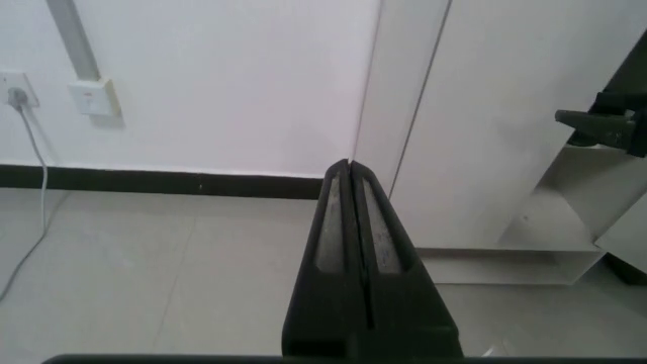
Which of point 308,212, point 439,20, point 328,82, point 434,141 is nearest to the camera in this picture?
point 439,20

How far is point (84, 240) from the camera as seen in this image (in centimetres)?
77.5

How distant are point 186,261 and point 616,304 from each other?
1097mm

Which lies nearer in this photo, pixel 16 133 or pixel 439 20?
pixel 439 20

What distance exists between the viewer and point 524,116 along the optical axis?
0.512m

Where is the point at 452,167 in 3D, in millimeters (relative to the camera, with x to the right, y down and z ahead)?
(225, -33, 564)

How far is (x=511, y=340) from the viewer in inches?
29.53

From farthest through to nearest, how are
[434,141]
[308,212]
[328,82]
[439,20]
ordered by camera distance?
[308,212]
[328,82]
[434,141]
[439,20]

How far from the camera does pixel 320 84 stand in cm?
75.2

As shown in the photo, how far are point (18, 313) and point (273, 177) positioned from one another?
596mm

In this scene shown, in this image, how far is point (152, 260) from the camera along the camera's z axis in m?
0.760

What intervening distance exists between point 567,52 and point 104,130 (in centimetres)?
91.9

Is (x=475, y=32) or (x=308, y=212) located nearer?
(x=475, y=32)

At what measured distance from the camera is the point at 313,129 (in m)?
0.822

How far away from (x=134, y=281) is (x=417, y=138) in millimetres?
659

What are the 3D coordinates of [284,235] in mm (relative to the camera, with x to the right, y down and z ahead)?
(-95, 126, 856)

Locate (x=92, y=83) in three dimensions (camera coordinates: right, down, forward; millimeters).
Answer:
(-484, -218, 693)

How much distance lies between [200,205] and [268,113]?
315mm

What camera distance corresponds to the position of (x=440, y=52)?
1.414 feet

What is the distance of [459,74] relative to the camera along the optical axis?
45.5cm

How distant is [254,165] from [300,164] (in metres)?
0.122

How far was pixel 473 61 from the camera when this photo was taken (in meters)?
0.444

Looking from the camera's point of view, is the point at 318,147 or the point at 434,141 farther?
the point at 318,147
